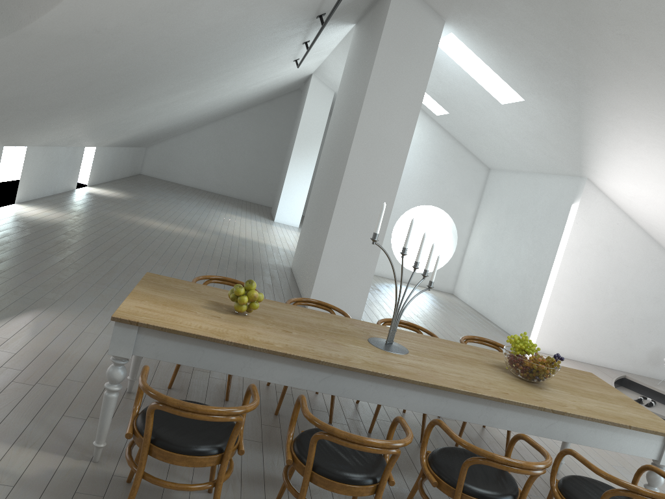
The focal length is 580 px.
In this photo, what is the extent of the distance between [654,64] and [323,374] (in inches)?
154

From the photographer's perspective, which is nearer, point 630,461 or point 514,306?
point 630,461

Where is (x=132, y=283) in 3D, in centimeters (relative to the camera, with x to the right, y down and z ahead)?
(-219, 56, 631)

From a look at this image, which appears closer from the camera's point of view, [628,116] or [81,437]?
[81,437]

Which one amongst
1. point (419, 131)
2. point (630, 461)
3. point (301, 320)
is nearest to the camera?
point (301, 320)

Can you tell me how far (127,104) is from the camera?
8.52 meters

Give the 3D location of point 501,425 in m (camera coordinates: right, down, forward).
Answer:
(0.95, 1.09, 3.23)

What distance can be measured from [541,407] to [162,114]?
990cm

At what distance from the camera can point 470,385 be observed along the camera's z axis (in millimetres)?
3241

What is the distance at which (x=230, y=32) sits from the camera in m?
6.25

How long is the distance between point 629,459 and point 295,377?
370 cm

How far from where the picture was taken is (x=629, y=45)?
4837mm

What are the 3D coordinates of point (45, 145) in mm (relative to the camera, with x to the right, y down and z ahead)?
(-4682, -1417, 9379)

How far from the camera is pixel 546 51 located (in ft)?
19.2

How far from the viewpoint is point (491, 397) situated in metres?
3.16

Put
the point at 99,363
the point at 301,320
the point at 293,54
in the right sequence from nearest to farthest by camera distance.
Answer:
the point at 301,320
the point at 99,363
the point at 293,54

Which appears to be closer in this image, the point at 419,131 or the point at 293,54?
the point at 293,54

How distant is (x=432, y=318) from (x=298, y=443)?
6.27 metres

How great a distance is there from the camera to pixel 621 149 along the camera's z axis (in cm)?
665

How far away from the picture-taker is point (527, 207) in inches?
379

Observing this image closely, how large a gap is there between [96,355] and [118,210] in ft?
23.3

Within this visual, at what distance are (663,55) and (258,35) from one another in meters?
4.43

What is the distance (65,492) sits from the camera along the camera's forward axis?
2.67m
